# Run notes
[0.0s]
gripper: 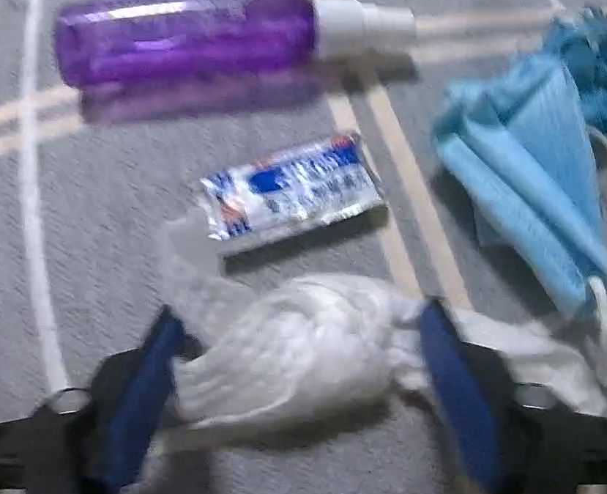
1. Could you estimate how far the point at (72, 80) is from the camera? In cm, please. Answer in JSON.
{"result_cm": 13}
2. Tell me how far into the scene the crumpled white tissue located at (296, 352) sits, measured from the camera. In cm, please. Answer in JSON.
{"result_cm": 10}
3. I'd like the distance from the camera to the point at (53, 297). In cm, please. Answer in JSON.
{"result_cm": 13}
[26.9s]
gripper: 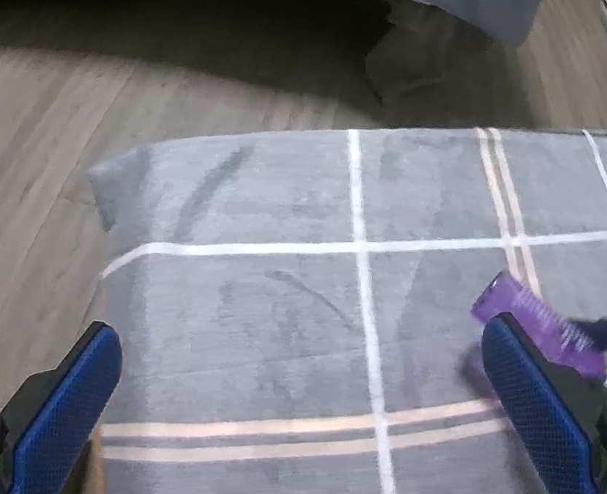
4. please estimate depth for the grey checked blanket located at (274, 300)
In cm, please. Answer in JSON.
{"result_cm": 28}
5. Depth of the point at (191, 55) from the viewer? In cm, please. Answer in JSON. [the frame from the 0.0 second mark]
{"result_cm": 13}
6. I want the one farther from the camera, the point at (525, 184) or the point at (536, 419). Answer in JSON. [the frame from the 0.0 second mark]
{"result": "point at (525, 184)"}
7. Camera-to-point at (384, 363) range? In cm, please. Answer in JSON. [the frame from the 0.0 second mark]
{"result_cm": 11}
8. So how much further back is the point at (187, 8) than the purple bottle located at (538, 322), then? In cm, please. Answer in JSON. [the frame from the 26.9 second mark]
{"result_cm": 57}
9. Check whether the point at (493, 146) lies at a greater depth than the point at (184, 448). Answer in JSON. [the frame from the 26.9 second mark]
{"result": true}
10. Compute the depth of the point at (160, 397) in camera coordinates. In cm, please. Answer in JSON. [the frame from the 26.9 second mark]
{"result_cm": 25}
